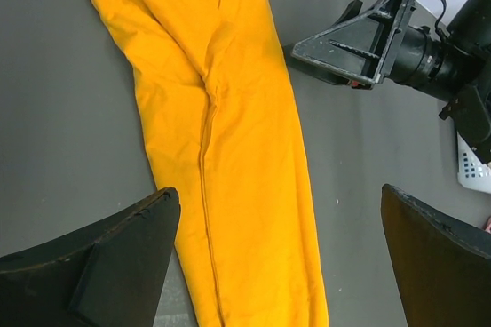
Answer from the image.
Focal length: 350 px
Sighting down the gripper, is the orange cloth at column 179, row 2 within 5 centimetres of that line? no
